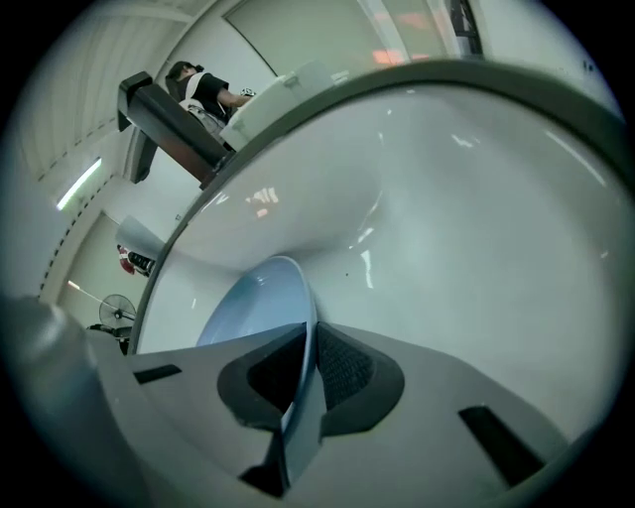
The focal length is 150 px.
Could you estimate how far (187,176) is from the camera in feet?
7.48

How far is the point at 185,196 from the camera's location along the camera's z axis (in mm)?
2661
